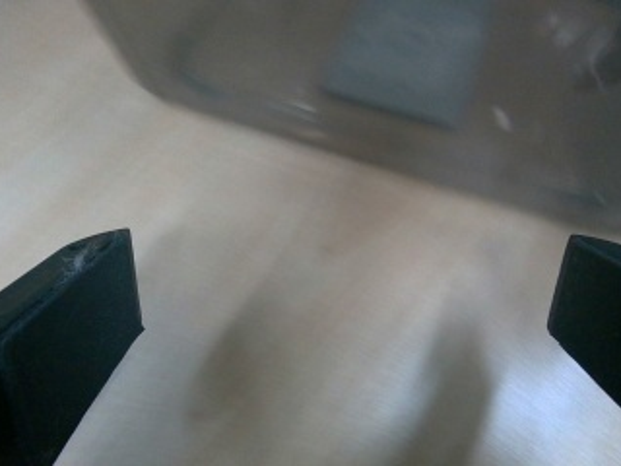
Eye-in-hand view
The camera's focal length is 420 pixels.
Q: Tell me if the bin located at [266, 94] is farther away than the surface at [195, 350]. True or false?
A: true
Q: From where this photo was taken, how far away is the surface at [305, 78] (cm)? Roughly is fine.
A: The surface at [305, 78] sits about 16 centimetres away.
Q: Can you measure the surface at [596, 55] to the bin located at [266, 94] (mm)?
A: Somewhere around 129 millimetres.
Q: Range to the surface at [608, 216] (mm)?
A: The depth is 134 millimetres.
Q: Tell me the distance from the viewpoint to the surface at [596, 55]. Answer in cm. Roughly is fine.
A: It's roughly 16 centimetres from the lens.
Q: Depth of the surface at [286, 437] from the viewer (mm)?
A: I'd say 108 millimetres.
